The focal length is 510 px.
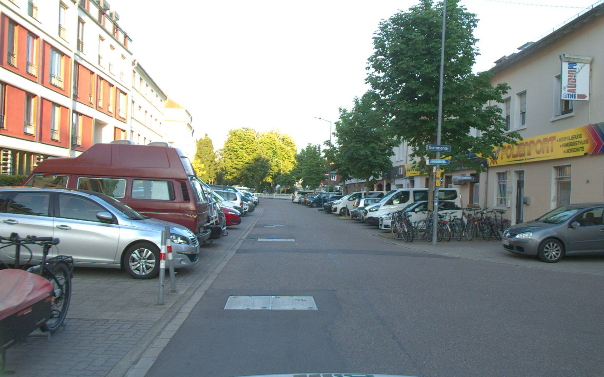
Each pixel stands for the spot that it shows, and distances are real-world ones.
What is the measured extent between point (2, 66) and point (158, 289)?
25.7 metres

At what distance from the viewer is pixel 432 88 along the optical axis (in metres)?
20.7

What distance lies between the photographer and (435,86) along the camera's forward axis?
1937 centimetres

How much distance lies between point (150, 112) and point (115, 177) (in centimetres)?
5391

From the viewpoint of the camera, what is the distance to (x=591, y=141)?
59.0 feet

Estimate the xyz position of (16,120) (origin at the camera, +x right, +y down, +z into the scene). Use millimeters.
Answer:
(-16858, -3626, 29490)

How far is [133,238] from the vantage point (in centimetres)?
883

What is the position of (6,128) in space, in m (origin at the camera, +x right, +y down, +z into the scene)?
(-16.86, -3.02, 28.49)

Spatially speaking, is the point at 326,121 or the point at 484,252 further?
the point at 326,121

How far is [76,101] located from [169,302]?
3528 cm

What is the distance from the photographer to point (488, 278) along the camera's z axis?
1033 centimetres

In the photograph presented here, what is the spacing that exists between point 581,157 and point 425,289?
13.0 meters

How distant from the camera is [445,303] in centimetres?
753

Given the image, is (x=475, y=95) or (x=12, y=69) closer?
(x=475, y=95)

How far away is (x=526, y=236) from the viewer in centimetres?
1354

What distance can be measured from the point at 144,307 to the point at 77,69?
36426 millimetres

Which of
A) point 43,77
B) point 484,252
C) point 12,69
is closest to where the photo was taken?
point 484,252

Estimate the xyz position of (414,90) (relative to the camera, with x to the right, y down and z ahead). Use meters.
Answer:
(4.17, -3.51, 19.75)

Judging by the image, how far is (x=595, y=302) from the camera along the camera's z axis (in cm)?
804

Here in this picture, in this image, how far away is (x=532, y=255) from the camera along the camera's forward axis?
1411cm

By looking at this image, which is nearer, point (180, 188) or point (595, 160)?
point (180, 188)

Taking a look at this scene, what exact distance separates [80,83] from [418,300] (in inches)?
1473

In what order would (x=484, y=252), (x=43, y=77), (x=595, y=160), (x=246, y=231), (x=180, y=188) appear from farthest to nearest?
(x=43, y=77), (x=246, y=231), (x=595, y=160), (x=484, y=252), (x=180, y=188)
